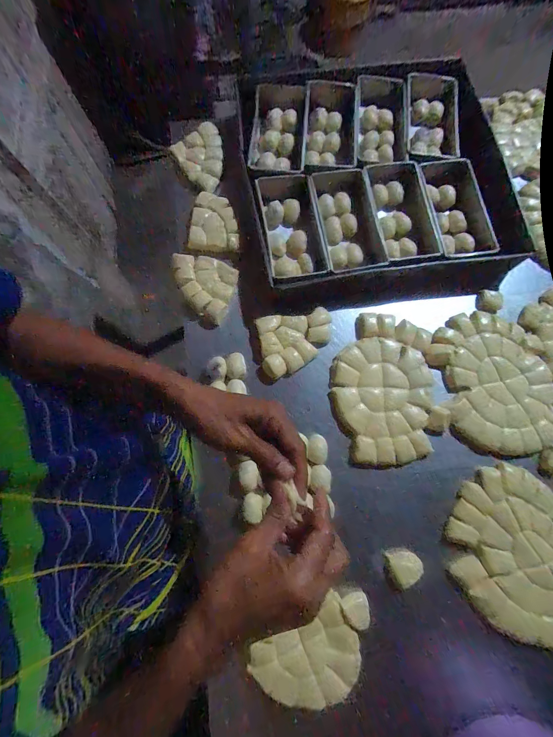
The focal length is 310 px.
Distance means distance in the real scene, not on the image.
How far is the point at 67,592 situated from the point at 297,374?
1.236ft

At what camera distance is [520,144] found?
0.621 meters

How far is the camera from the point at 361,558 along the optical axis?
0.460 meters

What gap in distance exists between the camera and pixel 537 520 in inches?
18.10

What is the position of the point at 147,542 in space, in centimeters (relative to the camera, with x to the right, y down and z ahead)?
(-13.9, 18.8, 33.0)

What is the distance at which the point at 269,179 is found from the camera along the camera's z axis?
0.549 m

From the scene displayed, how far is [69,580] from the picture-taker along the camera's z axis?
0.235 meters

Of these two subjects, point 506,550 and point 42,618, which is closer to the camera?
point 42,618

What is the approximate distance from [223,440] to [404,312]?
0.406 meters

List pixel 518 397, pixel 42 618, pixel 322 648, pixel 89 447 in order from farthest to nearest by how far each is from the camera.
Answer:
pixel 518 397
pixel 322 648
pixel 89 447
pixel 42 618

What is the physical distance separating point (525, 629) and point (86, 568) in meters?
0.575

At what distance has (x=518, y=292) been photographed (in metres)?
0.550

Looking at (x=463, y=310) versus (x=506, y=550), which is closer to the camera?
(x=506, y=550)

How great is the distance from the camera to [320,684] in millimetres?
408

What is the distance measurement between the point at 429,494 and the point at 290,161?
0.642 m

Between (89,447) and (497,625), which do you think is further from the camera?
(497,625)

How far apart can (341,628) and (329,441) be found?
25.2 cm

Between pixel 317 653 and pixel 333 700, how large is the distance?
0.176ft

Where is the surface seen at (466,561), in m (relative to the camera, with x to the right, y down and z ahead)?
(0.282, 0.287, 0.456)

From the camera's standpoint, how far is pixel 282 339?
0.509 meters

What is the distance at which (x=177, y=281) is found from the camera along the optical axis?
0.535 m

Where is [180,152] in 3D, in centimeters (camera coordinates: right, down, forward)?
(-18.6, -41.7, 59.1)

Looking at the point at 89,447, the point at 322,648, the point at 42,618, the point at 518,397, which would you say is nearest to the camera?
the point at 42,618
